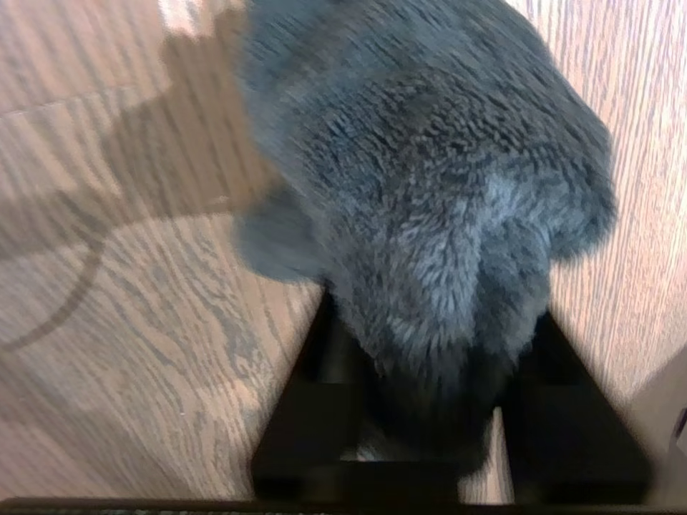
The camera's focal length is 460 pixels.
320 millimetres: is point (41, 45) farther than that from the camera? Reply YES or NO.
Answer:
NO
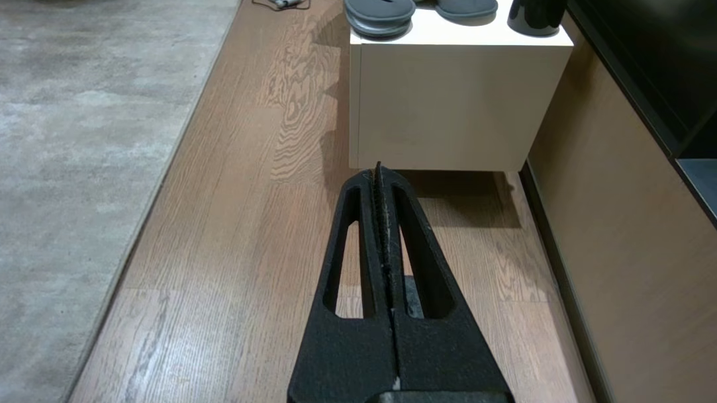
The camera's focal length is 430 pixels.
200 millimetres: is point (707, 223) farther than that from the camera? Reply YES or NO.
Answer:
YES
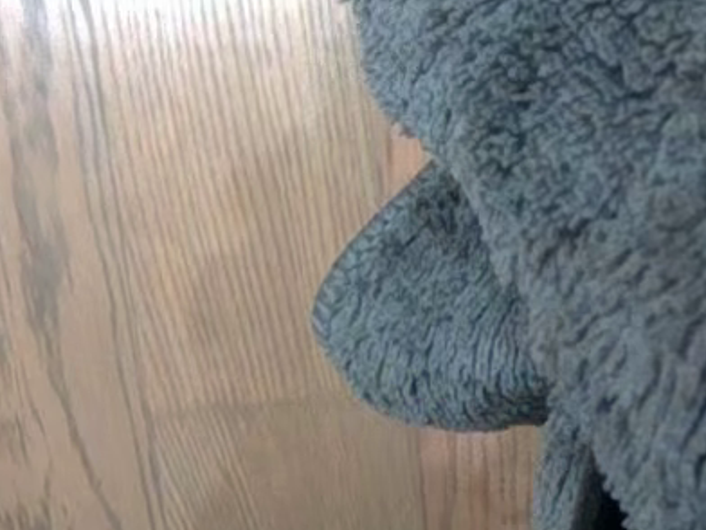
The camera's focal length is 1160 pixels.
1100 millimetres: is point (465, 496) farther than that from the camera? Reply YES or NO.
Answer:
NO
